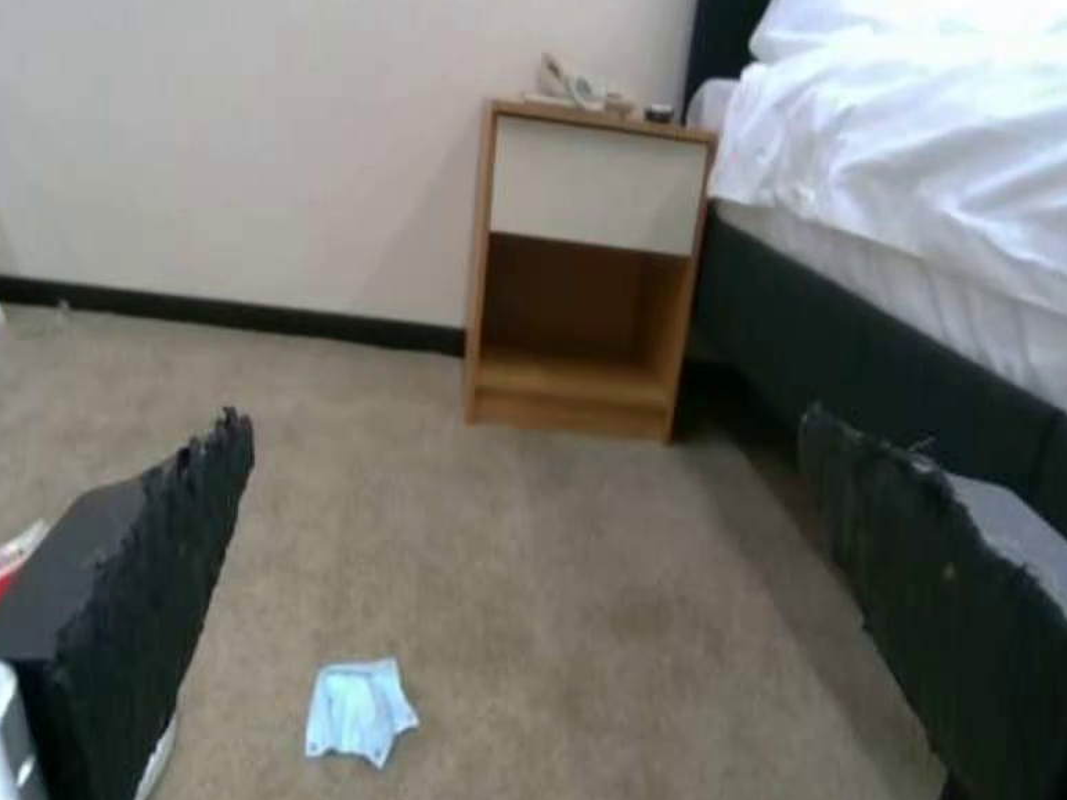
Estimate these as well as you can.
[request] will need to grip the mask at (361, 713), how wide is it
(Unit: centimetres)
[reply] 11.2 centimetres
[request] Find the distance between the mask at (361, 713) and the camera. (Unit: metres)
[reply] 0.681 metres
